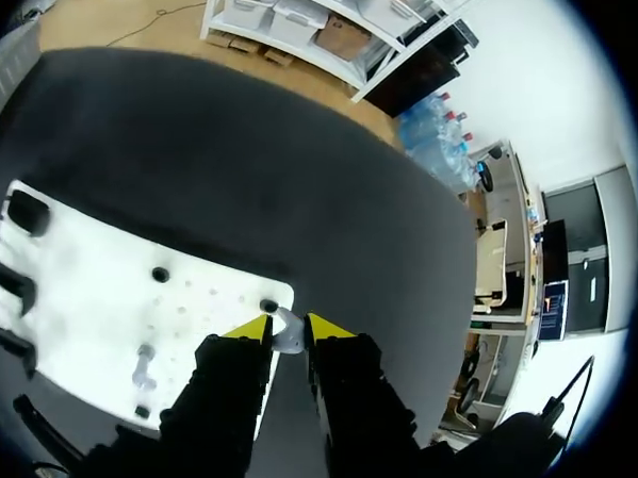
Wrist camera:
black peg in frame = yes
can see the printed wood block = no
